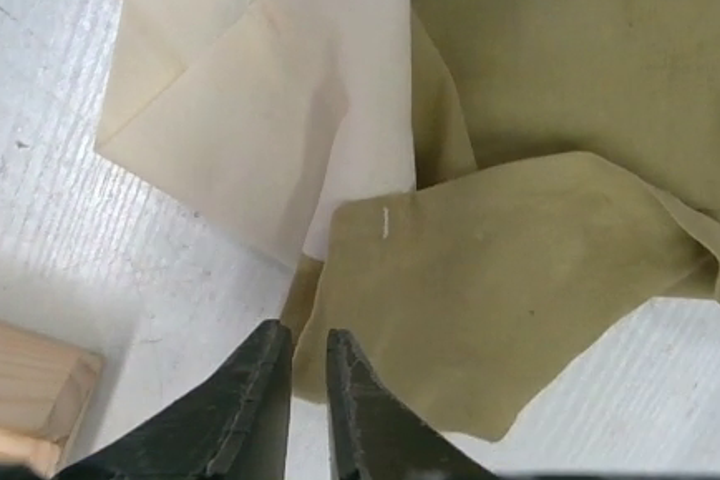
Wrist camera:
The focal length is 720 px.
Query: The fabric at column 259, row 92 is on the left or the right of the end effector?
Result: For the fabric at column 259, row 92, it's left.
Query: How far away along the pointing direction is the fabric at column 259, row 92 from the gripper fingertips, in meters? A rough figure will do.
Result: 0.07 m ahead.
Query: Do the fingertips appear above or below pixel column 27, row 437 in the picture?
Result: In the picture, the fingertips are above pixel column 27, row 437.
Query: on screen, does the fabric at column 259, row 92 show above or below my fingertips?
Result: In the frame, the fabric at column 259, row 92 is above the fingertips.
